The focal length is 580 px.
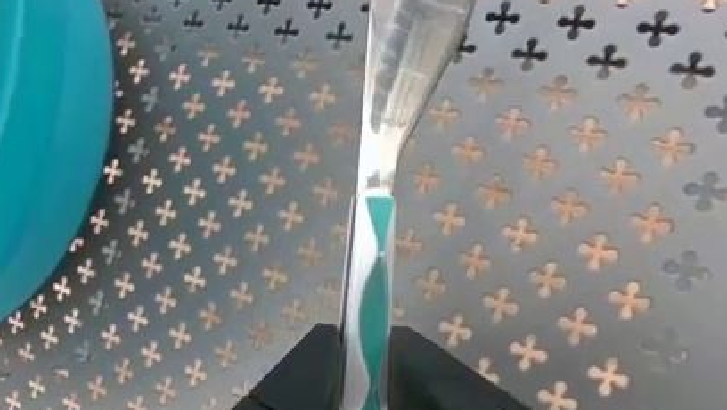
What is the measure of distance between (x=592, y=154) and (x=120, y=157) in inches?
5.06

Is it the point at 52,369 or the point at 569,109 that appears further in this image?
the point at 52,369

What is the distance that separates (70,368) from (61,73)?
8.8cm

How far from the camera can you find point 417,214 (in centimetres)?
13.8

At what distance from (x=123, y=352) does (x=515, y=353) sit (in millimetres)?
108

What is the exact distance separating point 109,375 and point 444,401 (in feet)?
0.399

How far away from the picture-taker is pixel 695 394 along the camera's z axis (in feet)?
0.371

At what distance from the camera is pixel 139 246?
16.3 centimetres

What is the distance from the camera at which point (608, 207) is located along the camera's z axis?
0.409 ft

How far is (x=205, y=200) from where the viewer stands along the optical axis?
0.517ft

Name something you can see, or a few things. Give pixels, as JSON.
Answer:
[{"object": "thin flat knife", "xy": [398, 47]}]

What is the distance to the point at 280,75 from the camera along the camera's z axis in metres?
0.154

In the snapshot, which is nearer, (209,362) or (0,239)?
(0,239)

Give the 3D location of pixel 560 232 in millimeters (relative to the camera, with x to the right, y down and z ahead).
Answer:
(42, 6, 127)

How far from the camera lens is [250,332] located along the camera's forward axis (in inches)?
5.79

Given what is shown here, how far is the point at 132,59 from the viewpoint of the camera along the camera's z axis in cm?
17.1

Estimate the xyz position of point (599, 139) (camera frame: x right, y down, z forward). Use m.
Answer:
(0.050, -0.014, 0.128)
